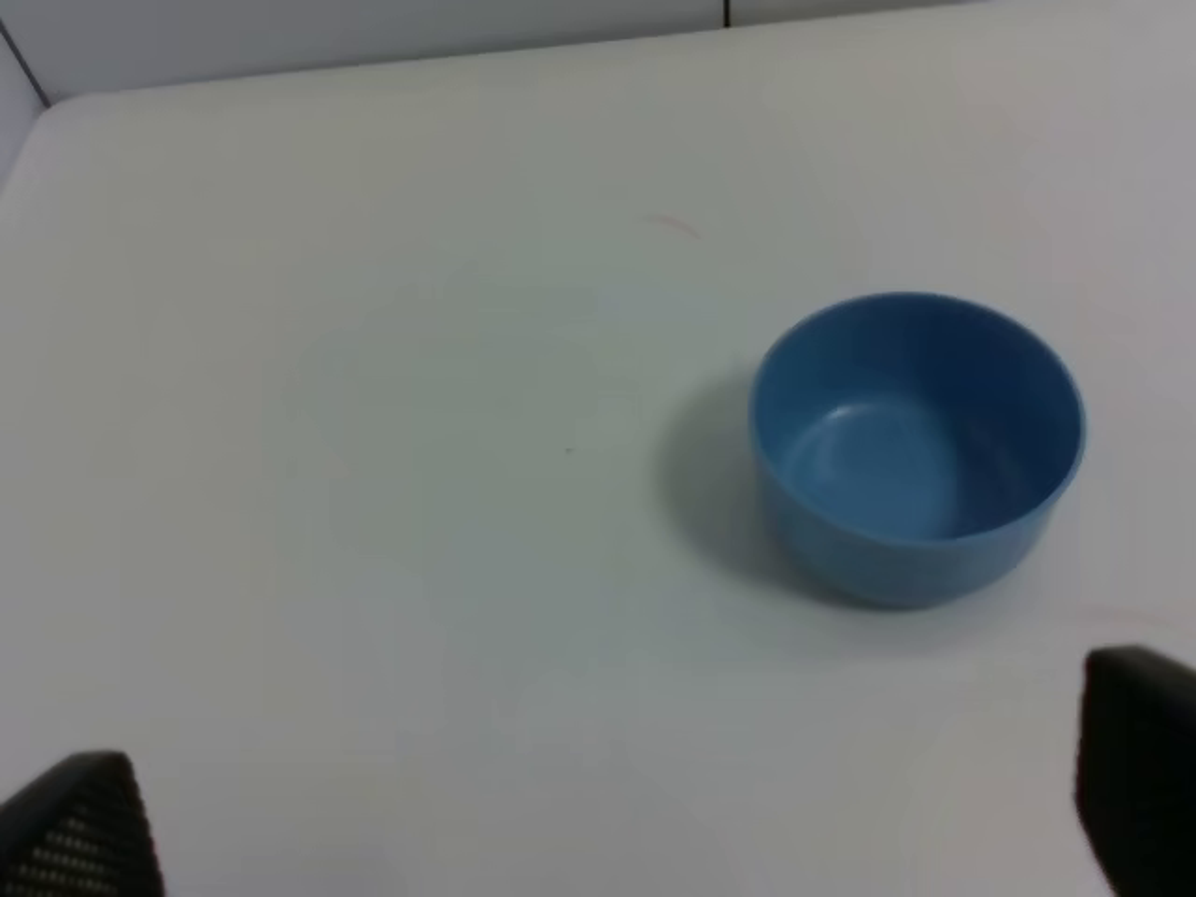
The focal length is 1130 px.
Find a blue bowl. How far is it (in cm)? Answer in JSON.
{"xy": [920, 421], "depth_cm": 46.5}
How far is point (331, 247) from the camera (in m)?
0.58
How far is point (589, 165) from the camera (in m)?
0.61
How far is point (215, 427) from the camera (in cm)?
50.9
